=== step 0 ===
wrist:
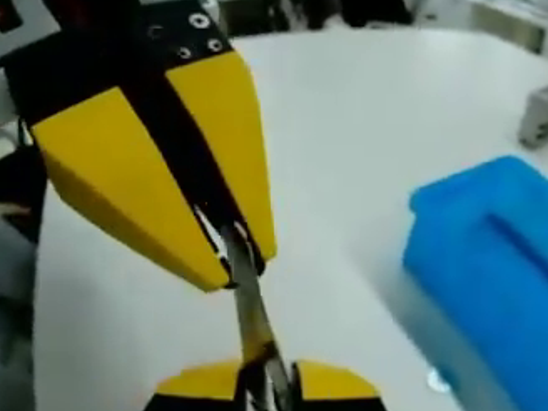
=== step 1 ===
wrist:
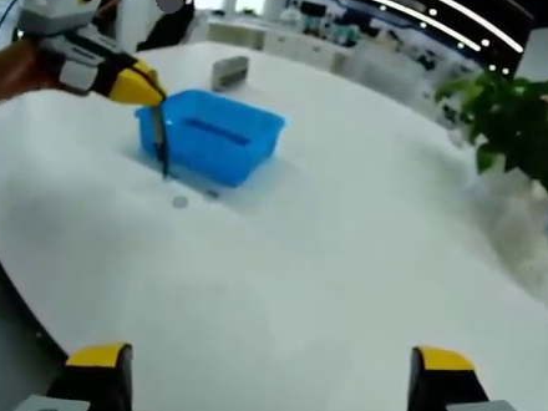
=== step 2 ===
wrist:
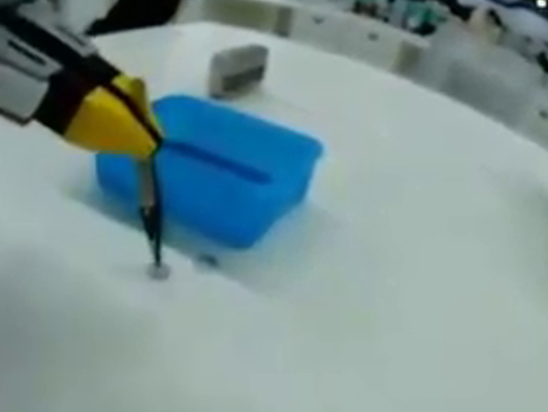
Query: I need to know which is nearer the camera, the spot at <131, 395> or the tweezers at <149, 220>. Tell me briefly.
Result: The nearer one is the spot at <131, 395>.
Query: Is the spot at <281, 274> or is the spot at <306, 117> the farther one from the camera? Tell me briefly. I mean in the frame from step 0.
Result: The spot at <306, 117>, I'd say.
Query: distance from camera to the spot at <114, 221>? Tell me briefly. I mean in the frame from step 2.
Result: Somewhere near 300mm.
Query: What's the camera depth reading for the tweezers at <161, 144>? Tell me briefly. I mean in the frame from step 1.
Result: About 241mm.
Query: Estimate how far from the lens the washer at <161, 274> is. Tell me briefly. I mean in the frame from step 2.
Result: It's 261mm away.
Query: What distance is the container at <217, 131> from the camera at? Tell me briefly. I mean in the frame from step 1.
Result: Its depth is about 379mm.
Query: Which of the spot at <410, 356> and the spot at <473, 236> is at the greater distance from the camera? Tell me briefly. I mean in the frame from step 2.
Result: The spot at <473, 236> is farther.
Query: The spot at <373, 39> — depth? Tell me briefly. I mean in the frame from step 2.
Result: Roughly 2610mm.
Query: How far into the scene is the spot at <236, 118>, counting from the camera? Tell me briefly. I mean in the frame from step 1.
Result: Roughly 366mm from the viewpoint.
